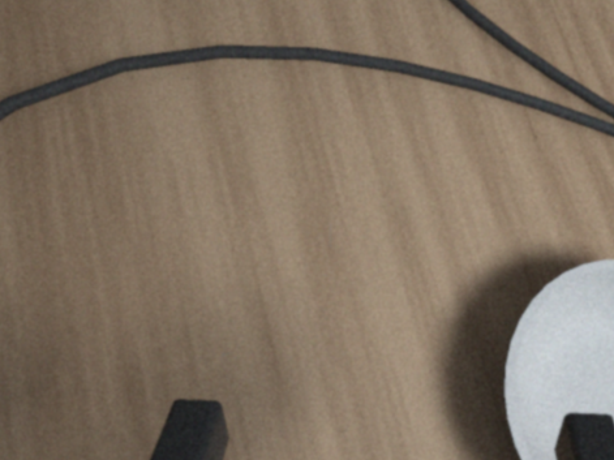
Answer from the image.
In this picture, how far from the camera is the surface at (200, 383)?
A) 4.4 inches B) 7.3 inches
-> B)
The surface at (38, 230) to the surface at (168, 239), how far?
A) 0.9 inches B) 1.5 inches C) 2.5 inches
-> B)
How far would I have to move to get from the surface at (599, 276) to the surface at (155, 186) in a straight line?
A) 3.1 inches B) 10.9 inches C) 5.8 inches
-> C)
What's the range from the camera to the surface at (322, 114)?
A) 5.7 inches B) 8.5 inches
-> B)
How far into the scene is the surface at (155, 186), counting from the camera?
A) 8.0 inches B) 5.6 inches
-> A)
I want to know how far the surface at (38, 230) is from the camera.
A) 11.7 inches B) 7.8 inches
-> B)
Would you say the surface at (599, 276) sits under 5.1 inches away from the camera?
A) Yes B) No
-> B)
